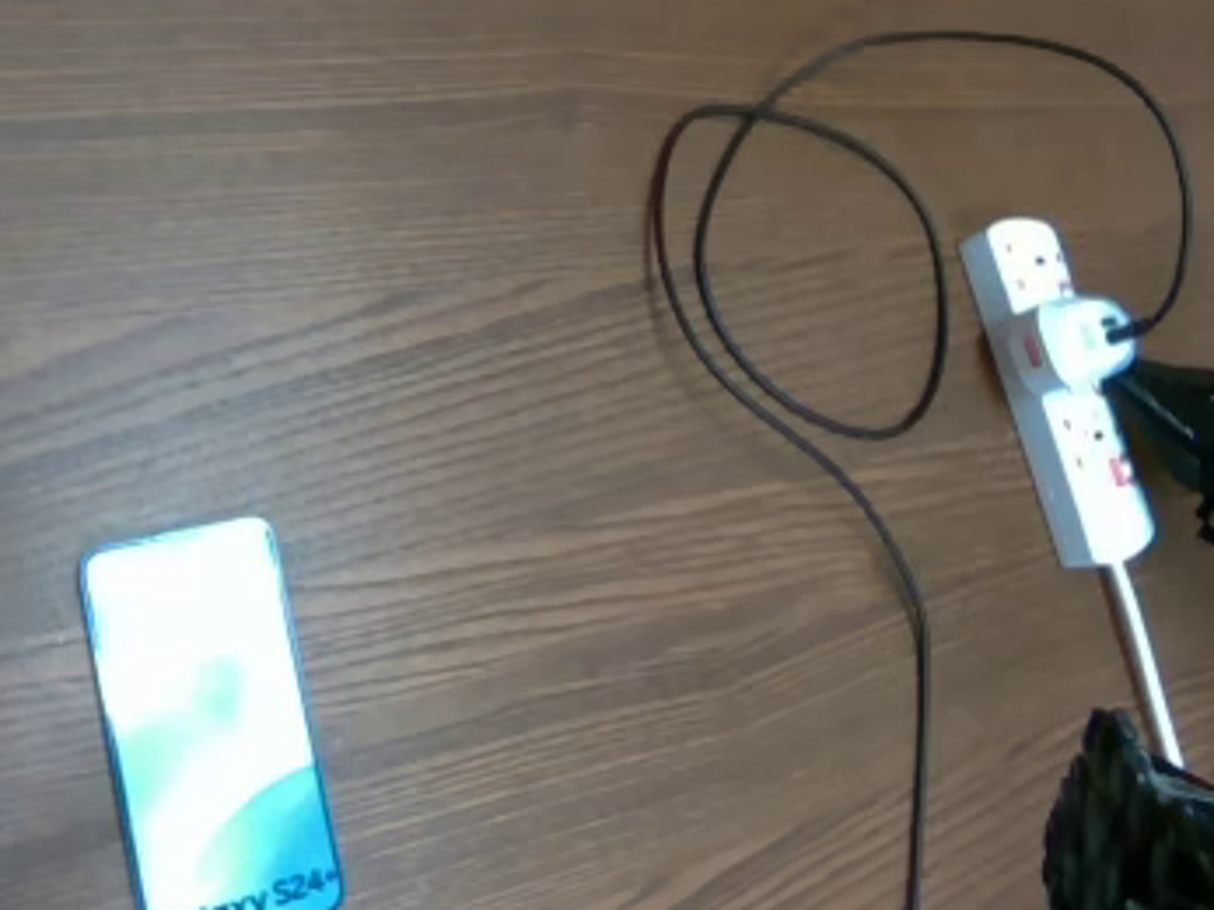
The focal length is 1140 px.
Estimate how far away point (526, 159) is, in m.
0.576
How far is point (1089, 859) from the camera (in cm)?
9.5
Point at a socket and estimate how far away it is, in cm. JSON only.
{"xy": [1044, 323], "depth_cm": 63.2}
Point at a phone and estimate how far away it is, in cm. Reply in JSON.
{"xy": [197, 673], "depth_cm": 44.5}
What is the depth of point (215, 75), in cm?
51.6
